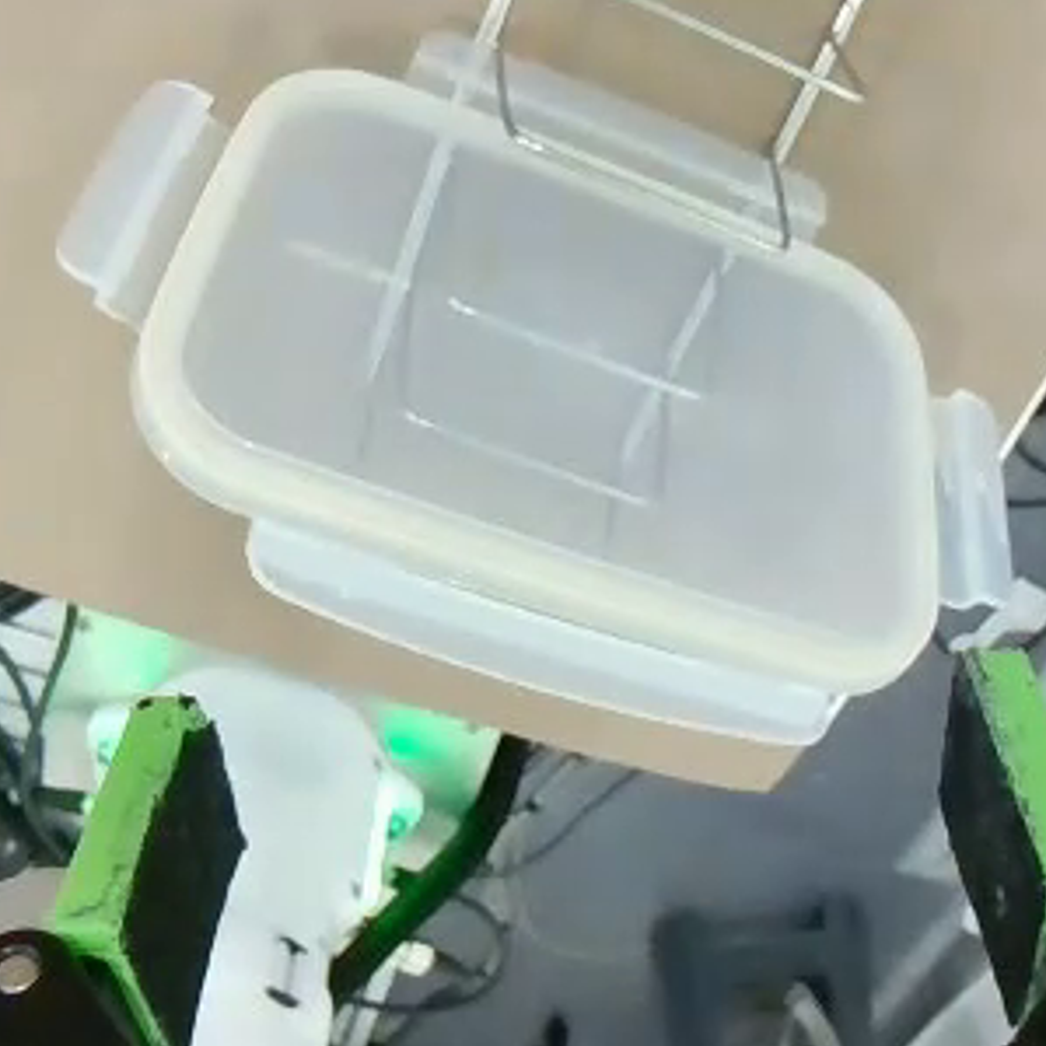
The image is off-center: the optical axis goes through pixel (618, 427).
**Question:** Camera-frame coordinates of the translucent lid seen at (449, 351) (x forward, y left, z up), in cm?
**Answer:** (27.1, 3.5, 1.6)

